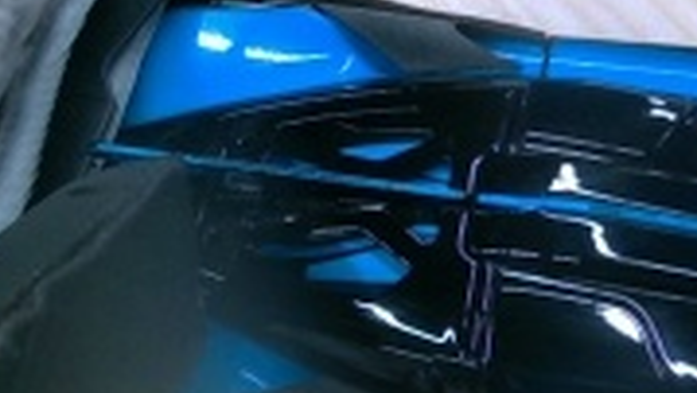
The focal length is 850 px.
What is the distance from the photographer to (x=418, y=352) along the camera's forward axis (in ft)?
0.301

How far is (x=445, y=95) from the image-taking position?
0.340 feet

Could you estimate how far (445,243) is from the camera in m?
0.093

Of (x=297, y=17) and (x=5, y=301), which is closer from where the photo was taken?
(x=5, y=301)

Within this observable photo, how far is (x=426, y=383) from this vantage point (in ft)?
0.301

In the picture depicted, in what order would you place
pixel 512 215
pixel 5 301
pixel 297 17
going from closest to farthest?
1. pixel 5 301
2. pixel 512 215
3. pixel 297 17

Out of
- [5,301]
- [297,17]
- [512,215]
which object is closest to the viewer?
[5,301]

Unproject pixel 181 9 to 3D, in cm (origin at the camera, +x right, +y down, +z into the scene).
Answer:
(-2.1, -2.5, 11.7)

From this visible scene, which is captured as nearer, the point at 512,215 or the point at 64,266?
the point at 64,266

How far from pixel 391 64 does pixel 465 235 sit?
29mm

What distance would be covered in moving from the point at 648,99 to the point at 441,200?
0.028 metres

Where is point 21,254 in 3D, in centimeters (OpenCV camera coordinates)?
(-2.4, 0.4, 7.1)

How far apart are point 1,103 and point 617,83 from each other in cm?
7.7

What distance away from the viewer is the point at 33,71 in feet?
0.377

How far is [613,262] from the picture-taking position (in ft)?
0.284

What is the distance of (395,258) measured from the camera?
95 mm

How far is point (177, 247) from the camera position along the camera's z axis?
0.084m

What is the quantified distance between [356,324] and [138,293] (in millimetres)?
26

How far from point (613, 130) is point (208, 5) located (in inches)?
2.23

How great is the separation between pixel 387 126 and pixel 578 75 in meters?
0.026

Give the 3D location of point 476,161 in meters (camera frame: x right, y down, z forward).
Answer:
(0.015, -0.004, 0.095)

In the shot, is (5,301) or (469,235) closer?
(5,301)

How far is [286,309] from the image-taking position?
99 millimetres
